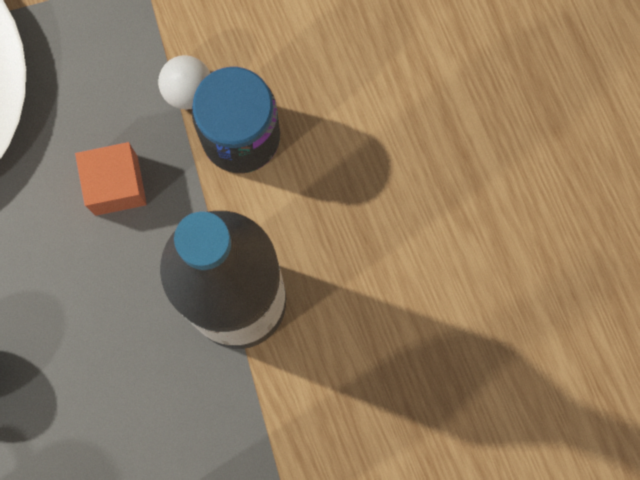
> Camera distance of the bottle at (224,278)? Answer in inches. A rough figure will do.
28
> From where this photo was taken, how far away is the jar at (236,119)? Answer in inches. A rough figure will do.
35
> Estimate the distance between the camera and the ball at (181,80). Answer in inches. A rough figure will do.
37
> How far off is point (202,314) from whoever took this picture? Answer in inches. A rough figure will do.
30
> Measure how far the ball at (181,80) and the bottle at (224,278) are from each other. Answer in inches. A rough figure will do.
11
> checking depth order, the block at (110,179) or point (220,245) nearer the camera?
point (220,245)
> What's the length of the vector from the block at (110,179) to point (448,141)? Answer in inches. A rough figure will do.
11
